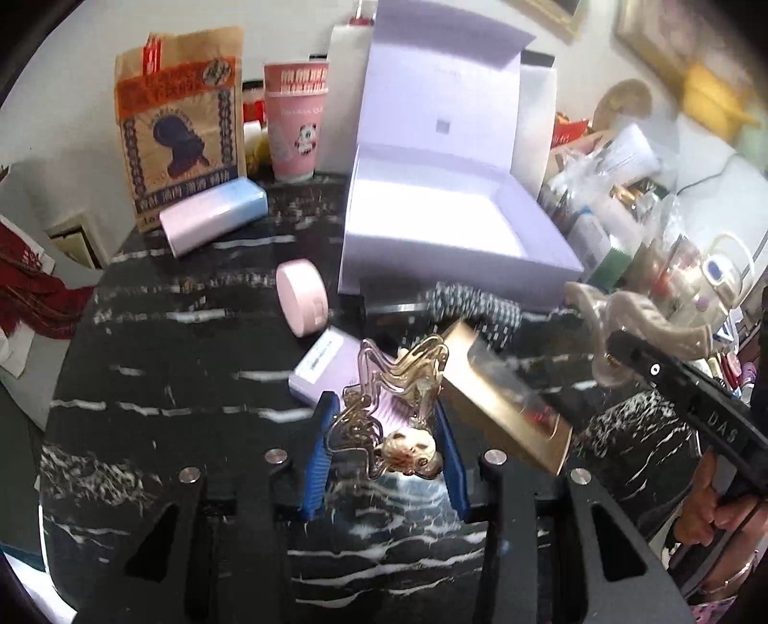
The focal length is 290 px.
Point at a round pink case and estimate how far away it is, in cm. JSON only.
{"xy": [303, 303], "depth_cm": 17.9}
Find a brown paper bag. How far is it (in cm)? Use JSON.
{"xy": [180, 120], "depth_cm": 20.6}
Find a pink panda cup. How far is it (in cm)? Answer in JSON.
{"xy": [295, 125], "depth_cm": 29.8}
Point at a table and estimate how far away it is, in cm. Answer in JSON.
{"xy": [183, 423], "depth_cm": 15.6}
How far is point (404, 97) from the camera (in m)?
0.309
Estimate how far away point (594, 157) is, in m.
0.296
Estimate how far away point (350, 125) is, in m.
0.345
